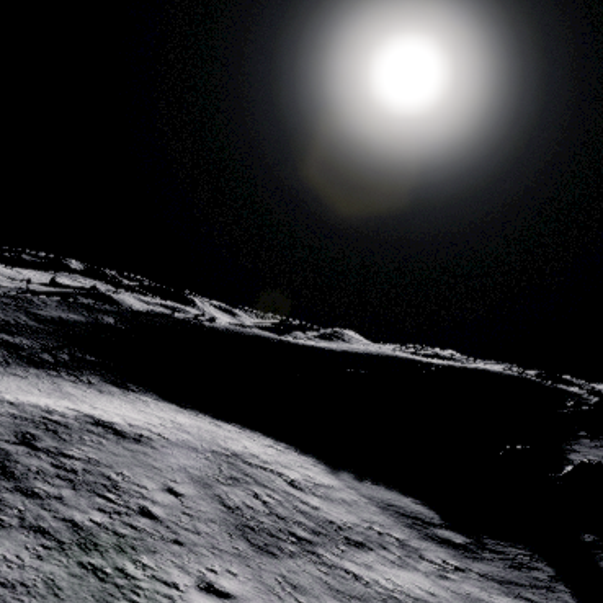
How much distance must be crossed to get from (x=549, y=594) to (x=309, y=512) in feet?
37.6

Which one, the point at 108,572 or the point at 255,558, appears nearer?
the point at 108,572

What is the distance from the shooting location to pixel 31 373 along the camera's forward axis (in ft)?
140

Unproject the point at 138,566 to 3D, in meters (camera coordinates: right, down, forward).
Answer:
(-5.87, 9.57, 17.12)

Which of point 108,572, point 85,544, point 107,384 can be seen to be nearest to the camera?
point 108,572

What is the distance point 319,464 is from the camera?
3718 centimetres

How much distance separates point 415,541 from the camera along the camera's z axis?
27325mm

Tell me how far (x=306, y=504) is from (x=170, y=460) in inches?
317

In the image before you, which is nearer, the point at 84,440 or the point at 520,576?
the point at 520,576

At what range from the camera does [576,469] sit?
36.8m

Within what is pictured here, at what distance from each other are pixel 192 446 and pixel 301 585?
48.5 ft

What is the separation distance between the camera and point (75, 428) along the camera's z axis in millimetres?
29497

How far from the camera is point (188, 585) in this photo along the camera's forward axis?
16.8 m

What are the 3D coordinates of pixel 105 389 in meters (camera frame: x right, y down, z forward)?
(-17.54, 8.02, 44.08)

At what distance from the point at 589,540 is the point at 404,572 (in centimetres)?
1312

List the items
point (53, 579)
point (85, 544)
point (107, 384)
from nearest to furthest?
1. point (53, 579)
2. point (85, 544)
3. point (107, 384)

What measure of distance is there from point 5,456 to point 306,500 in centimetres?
1601

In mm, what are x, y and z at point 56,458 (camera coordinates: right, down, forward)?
(-12356, 7955, 24169)

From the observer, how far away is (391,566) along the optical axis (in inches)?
927

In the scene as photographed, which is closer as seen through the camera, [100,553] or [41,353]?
[100,553]

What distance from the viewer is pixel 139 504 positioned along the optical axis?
21.9 m

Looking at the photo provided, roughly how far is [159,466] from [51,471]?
234 inches

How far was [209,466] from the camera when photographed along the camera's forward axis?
29.2 metres
